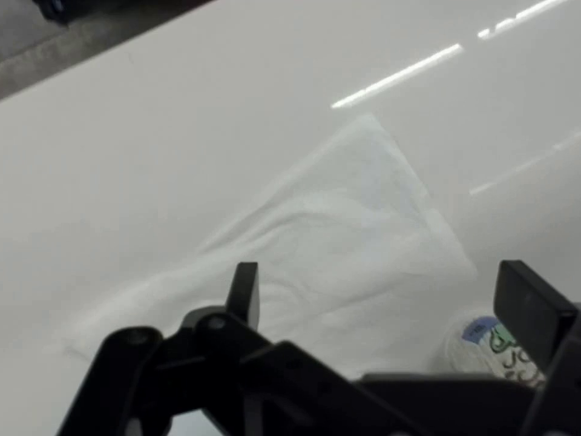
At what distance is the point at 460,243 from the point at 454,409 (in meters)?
0.297

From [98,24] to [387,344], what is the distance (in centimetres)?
99.7

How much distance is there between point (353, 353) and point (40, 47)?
3.372 feet

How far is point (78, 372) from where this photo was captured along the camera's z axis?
341mm

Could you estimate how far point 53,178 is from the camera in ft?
0.999

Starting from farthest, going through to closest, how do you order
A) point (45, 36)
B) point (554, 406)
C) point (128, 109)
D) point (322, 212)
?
1. point (45, 36)
2. point (322, 212)
3. point (128, 109)
4. point (554, 406)

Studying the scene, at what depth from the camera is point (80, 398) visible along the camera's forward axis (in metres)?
0.089

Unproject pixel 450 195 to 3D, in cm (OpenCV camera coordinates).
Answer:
(12.8, -1.8, 35.3)

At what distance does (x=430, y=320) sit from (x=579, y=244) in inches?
5.84

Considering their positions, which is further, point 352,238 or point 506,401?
point 352,238

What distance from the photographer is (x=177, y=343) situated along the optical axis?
11.5 cm

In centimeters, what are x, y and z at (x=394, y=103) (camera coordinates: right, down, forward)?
(7.7, -8.5, 32.8)

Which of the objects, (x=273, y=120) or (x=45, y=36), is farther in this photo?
(x=45, y=36)

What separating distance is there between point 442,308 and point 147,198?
0.255 m

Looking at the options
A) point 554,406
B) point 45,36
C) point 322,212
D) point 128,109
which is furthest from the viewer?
point 45,36

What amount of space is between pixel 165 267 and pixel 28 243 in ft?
0.305

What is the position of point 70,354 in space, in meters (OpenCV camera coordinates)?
(-0.165, 0.103, 0.336)

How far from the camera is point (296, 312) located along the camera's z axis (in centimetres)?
35.4

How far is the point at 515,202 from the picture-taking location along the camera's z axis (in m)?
0.364

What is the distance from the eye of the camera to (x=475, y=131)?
343mm

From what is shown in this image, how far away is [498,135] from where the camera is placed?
0.347 metres

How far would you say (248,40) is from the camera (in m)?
0.305

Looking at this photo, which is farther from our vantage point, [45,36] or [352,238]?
[45,36]
